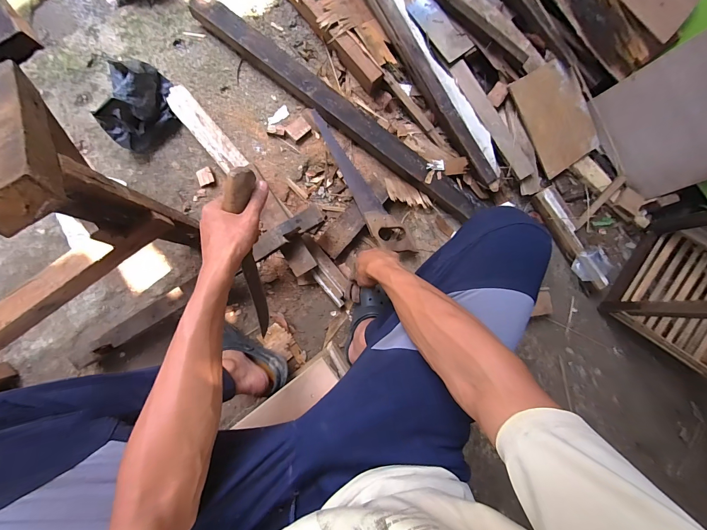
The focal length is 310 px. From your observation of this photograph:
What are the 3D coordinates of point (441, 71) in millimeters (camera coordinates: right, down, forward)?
(212, -468, 756)

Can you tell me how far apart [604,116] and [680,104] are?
140 millimetres

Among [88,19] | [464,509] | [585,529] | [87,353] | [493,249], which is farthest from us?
[88,19]

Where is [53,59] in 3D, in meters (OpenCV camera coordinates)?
(-0.730, -0.500, 0.760)

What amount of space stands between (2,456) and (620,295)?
47.44 inches

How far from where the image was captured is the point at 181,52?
0.792m

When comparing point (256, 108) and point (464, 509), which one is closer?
point (464, 509)

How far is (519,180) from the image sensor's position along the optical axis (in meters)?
0.822

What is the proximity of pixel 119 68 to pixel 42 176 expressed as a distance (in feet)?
1.834

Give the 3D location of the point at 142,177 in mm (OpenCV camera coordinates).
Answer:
(-517, -215, 765)

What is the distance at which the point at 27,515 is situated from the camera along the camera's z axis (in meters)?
0.281

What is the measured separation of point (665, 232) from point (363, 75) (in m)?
0.912

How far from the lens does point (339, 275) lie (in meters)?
0.782

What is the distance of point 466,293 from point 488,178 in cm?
49.4

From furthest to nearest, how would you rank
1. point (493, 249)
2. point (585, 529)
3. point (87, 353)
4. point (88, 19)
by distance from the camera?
point (88, 19) → point (87, 353) → point (493, 249) → point (585, 529)

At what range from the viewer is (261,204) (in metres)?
0.422

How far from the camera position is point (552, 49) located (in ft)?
2.530

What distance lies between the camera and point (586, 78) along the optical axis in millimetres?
797

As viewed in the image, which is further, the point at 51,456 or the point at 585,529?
the point at 51,456

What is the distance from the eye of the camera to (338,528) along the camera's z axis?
30.7cm

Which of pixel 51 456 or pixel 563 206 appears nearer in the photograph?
pixel 51 456

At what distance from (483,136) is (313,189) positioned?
448mm

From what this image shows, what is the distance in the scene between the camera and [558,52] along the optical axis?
0.768m
